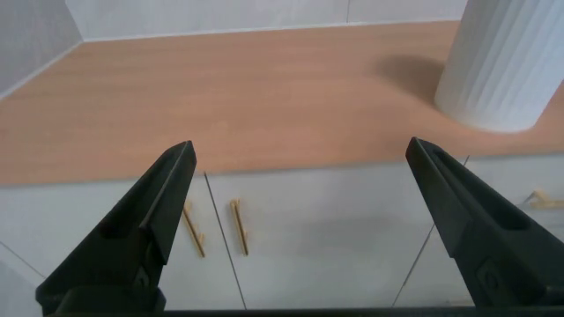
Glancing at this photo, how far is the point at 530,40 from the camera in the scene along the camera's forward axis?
1.018 ft

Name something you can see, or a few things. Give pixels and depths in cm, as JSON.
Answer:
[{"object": "holder", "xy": [502, 61], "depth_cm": 33.3}]

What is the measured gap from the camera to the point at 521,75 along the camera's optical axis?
1.091 feet

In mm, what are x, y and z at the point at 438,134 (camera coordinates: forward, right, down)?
(388, 214, -39)

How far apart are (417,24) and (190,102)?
65.9 centimetres

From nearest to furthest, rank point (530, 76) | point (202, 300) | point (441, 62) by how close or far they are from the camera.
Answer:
point (530, 76) → point (441, 62) → point (202, 300)

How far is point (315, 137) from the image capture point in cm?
39.1

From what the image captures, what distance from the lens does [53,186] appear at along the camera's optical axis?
382 millimetres

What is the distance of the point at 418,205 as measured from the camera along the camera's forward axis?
458 mm

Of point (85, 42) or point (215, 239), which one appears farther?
point (85, 42)

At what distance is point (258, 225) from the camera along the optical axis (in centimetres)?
47.5

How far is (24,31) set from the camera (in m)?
0.582

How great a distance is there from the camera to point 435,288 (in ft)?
2.421

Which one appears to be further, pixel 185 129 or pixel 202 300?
pixel 202 300

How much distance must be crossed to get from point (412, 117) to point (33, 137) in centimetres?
56.1

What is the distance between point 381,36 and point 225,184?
560mm

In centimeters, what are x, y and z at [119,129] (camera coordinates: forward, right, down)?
(42.9, -24.1, -4.9)

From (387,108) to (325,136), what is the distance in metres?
0.122
